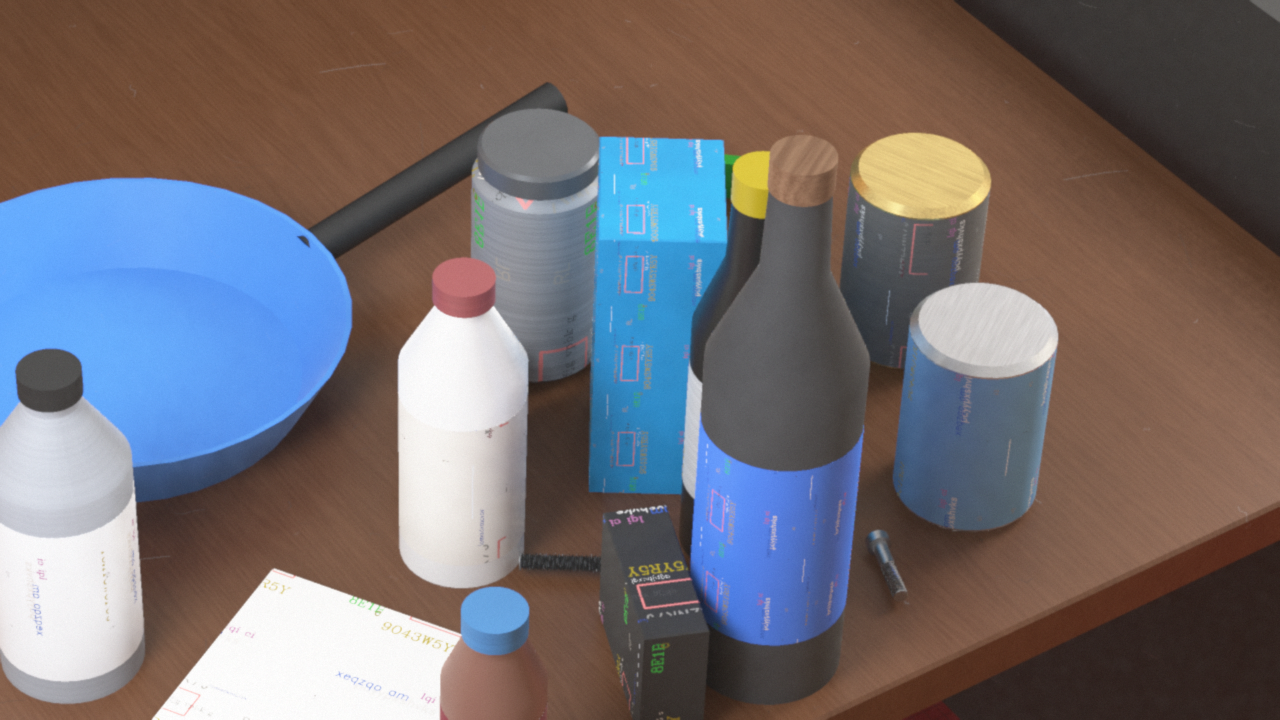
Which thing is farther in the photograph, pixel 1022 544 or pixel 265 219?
pixel 265 219

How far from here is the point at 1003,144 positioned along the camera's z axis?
209.7 cm

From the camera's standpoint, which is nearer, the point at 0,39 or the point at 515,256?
the point at 515,256

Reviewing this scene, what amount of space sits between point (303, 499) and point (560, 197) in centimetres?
20.2

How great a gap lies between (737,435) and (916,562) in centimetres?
21.6

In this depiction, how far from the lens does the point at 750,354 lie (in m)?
1.615

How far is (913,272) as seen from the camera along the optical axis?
6.187 ft

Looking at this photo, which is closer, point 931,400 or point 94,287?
point 931,400

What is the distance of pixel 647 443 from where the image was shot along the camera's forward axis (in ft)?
5.994

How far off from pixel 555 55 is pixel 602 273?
16.46 inches

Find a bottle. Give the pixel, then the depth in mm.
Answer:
(66, 540), 1652 mm

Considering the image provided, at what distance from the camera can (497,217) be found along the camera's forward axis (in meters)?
1.845

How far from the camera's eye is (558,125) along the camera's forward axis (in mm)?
1861

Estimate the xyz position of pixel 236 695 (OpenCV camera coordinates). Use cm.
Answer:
(-19.1, 15.9, 170.6)

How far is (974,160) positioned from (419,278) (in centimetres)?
31.5

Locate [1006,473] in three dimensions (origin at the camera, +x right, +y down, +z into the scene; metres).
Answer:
(0.184, 0.057, 1.810)

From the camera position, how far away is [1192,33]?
2094mm

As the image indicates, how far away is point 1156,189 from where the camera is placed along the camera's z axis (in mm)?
2069
